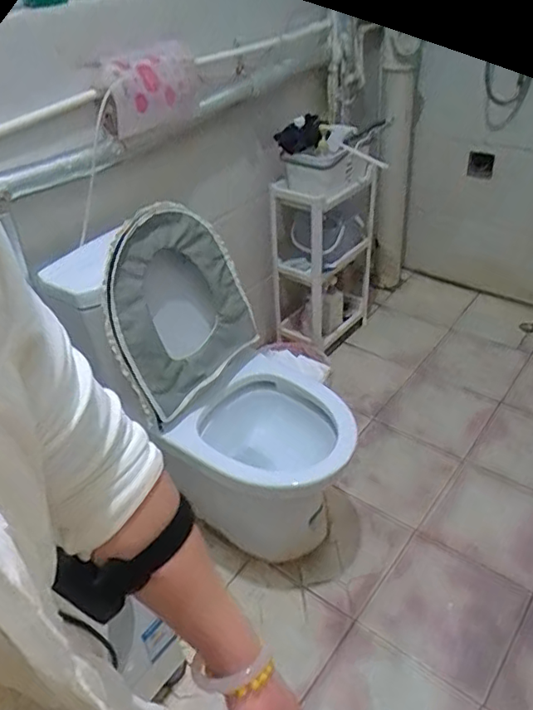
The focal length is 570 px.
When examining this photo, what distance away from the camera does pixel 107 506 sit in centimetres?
39.8

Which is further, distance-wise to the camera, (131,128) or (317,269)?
(317,269)

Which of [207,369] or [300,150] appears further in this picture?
[300,150]

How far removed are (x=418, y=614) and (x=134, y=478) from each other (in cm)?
122.0

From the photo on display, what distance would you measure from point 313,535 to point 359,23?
1.955 metres

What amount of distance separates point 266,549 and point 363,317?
113.6cm

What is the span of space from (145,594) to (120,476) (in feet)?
0.378

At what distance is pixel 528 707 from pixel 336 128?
1.776m

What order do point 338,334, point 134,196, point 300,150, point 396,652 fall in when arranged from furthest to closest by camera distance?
point 338,334
point 300,150
point 134,196
point 396,652

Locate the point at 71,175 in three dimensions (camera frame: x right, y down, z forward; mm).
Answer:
(-463, -428, 1356)

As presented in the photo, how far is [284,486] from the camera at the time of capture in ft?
4.120

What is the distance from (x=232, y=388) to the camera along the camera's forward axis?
1506mm

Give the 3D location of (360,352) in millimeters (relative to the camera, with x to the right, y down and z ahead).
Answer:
(386, -9, 2336)

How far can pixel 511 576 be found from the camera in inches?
57.99

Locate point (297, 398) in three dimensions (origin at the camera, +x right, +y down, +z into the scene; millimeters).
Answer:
(81, 113, 1484)

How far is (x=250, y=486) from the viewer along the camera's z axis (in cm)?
124.6

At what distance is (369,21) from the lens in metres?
2.216

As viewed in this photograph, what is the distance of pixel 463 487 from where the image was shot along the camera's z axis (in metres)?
1.695

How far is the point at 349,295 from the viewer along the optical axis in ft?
7.544

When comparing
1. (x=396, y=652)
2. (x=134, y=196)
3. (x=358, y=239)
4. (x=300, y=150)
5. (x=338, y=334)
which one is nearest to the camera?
(x=396, y=652)

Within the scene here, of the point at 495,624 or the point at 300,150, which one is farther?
the point at 300,150

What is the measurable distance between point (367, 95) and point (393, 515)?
1590 millimetres

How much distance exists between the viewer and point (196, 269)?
139.3cm
